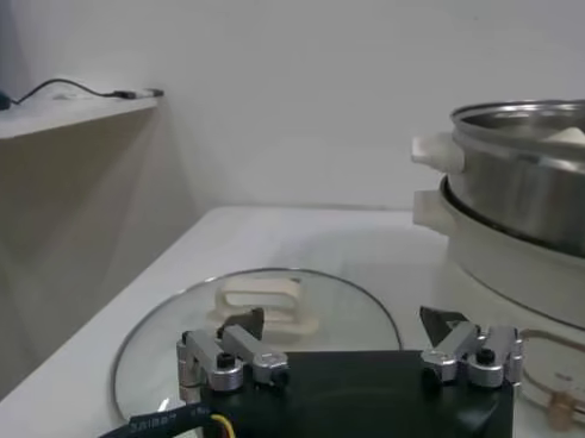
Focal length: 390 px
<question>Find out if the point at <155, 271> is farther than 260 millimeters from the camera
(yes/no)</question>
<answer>yes</answer>
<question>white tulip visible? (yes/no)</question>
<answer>no</answer>
